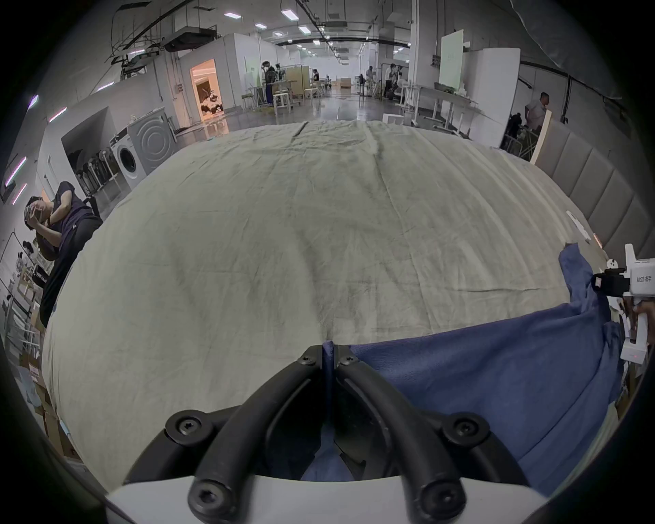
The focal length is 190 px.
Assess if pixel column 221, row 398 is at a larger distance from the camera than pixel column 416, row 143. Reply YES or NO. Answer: NO
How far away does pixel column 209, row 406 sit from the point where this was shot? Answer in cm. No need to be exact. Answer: 12 cm
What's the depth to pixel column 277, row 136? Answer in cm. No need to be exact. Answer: 54 cm
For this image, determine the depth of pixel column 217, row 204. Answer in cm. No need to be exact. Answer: 29 cm
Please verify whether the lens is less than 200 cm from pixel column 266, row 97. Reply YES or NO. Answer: NO
